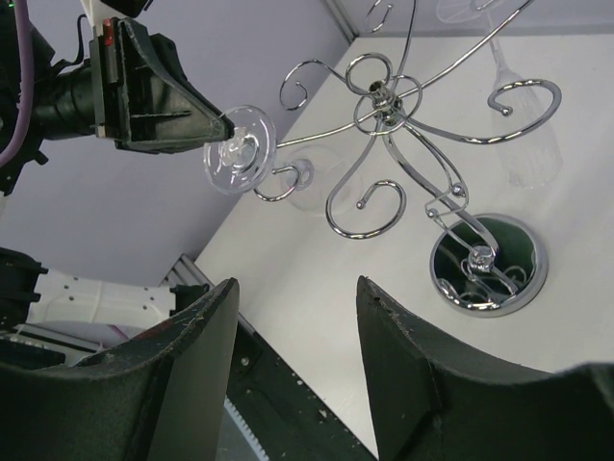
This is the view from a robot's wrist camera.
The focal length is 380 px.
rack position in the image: [384, 96]
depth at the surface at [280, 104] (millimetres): 971
